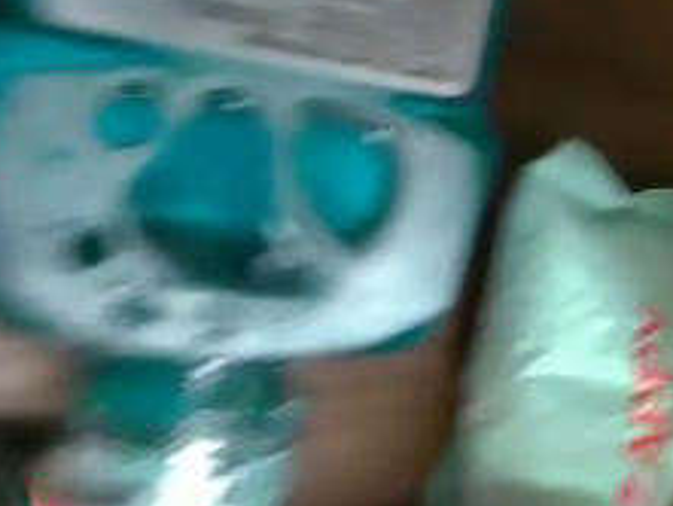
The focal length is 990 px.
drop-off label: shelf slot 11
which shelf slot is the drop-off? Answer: The drop-off is shelf slot 11.
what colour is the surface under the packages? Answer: Brown.
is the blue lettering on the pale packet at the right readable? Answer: The lettering is red, not blue, and it's too blurry to read.
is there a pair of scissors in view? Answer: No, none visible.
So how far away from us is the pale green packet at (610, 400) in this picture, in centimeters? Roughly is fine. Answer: 15 centimetres
